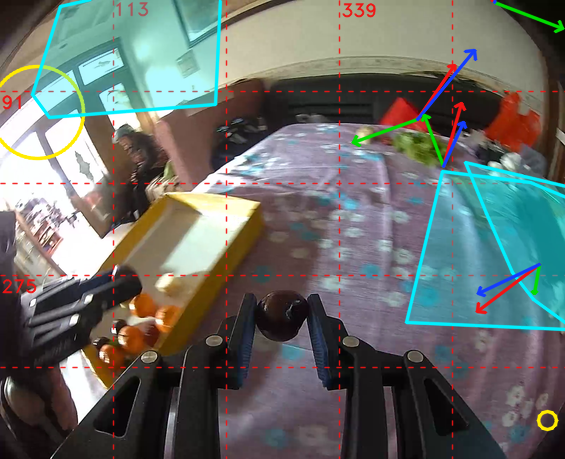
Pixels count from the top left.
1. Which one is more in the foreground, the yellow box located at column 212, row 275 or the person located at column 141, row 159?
the yellow box
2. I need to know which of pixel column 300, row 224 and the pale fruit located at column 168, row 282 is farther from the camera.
pixel column 300, row 224
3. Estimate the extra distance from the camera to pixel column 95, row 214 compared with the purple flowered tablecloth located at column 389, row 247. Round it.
75 inches
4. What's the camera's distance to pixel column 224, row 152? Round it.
50 inches
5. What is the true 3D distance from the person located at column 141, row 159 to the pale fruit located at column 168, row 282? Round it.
85 inches
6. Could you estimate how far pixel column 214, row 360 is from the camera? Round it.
3 inches
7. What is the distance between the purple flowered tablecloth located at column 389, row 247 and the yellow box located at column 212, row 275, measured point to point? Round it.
8 inches
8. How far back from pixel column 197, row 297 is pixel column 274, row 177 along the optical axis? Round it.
8 inches
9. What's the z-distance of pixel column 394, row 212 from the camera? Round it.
11 inches
